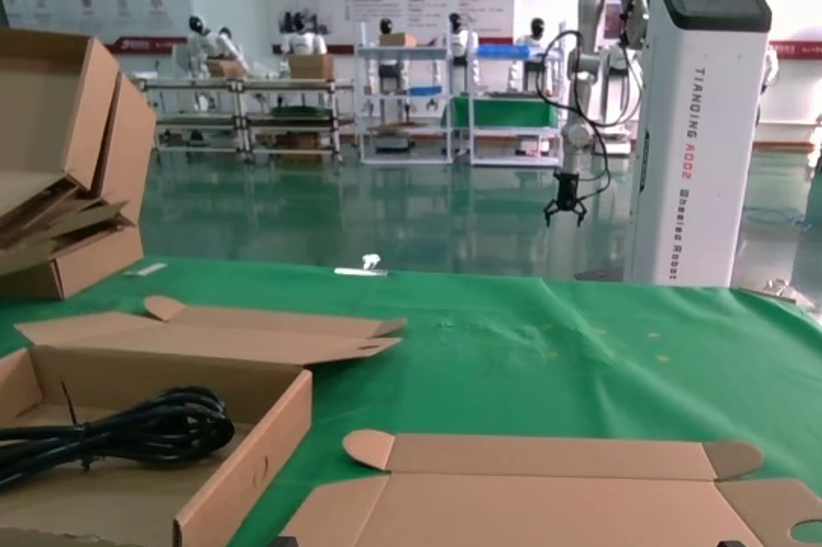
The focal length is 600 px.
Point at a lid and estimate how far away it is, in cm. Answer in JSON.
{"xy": [284, 346], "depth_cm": 55.3}
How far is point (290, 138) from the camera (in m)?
5.931
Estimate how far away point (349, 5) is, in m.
5.848
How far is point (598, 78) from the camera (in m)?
1.925
